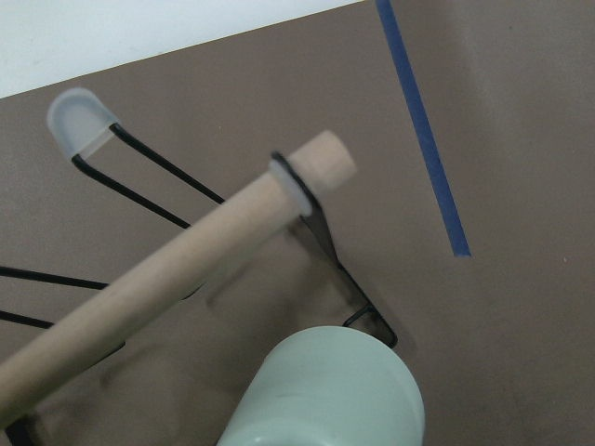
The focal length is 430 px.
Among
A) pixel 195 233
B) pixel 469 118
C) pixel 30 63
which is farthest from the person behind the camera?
pixel 30 63

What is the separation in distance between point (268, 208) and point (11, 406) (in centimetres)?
8.5

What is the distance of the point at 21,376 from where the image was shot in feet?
0.363

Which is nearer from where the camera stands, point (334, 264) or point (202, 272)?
point (202, 272)

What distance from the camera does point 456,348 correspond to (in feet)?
0.869

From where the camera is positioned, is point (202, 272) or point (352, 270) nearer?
point (202, 272)

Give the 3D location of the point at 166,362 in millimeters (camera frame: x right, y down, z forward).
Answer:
(-85, 89, 280)

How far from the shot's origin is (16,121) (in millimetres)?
326

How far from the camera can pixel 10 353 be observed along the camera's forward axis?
11.51 inches

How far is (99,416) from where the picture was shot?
10.93 inches

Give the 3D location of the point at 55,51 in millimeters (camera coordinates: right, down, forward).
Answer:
(-226, -162, 401)

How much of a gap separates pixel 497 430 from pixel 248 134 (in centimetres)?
24.6

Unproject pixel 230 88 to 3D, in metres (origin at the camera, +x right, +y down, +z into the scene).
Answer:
(-0.049, -0.099, 0.313)

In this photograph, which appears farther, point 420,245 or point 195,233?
point 420,245

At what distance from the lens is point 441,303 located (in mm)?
271

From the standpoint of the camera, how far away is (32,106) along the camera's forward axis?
1.069 feet

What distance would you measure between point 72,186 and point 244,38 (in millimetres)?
166

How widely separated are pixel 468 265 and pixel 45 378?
23.7 cm

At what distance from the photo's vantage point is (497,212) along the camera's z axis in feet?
0.911

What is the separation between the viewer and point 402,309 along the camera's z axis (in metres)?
0.272

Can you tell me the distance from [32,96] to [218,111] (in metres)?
0.147

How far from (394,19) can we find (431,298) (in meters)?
0.198

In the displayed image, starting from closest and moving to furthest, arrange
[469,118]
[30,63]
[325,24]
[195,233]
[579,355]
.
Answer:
[195,233] < [579,355] < [469,118] < [325,24] < [30,63]
